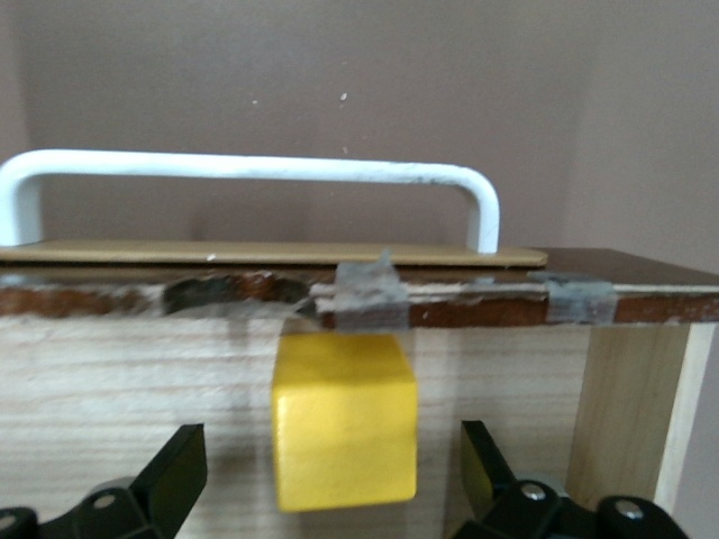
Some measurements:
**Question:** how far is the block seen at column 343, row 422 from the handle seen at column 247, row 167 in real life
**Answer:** 0.087 meters

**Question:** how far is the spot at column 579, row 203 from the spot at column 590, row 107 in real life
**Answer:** 0.065 meters

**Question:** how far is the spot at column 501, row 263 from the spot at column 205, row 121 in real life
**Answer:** 0.208 meters

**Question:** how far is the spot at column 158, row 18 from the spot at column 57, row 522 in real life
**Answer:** 0.257 meters

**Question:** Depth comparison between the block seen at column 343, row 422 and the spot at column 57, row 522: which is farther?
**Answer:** The block seen at column 343, row 422

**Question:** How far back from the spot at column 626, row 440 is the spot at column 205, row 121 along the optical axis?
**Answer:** 0.089 meters

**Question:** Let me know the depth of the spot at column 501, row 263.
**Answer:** 0.147 meters

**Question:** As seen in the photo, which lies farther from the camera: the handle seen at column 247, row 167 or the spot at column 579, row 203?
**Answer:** The spot at column 579, row 203

